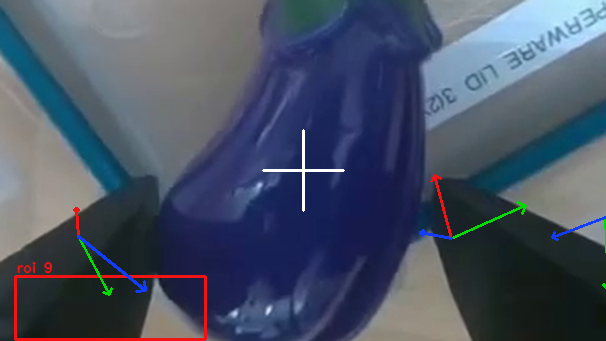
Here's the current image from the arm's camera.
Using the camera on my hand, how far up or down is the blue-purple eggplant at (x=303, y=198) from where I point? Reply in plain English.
I'd say 0.5 inches up.
